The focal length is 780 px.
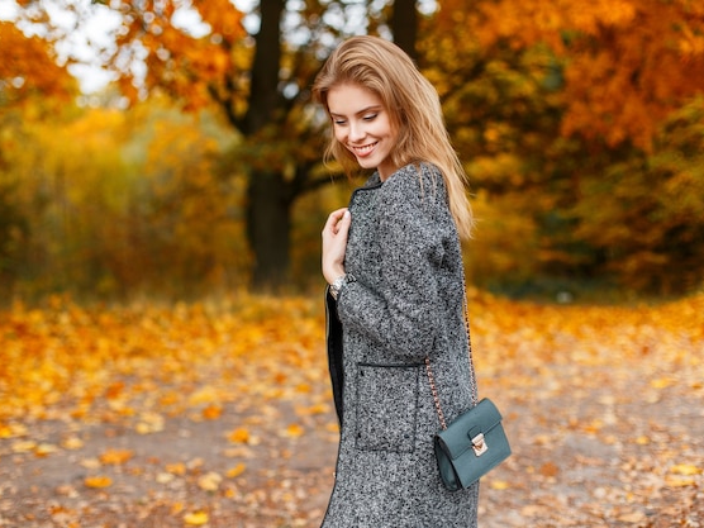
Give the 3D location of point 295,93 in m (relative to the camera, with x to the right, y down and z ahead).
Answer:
(-0.87, -2.64, 12.07)

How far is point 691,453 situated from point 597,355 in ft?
10.3

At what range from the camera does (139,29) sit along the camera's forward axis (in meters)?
6.15

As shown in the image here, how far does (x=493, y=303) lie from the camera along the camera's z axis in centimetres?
1144

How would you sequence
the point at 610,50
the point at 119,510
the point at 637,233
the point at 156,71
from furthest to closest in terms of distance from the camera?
the point at 637,233
the point at 610,50
the point at 156,71
the point at 119,510

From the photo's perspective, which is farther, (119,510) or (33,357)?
(33,357)

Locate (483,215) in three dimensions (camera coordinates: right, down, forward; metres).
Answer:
(2.50, -0.92, 14.98)

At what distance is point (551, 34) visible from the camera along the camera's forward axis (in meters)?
7.41

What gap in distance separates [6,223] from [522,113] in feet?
28.3

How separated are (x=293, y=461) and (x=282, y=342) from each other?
3.53 meters

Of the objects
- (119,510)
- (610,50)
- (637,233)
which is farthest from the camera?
(637,233)

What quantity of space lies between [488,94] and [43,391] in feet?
26.0

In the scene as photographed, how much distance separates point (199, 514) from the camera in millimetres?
3966

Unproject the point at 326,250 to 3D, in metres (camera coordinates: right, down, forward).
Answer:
(-0.07, -0.04, 2.03)

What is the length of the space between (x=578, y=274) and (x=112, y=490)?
12.6 metres

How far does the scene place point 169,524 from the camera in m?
3.89

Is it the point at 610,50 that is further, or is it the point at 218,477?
the point at 610,50

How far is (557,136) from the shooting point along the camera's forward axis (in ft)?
39.7

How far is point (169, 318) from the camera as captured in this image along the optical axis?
9481mm

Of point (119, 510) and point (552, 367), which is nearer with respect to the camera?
point (119, 510)

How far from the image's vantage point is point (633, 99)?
314 inches

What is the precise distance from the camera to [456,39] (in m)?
11.6

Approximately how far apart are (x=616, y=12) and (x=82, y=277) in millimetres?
10366
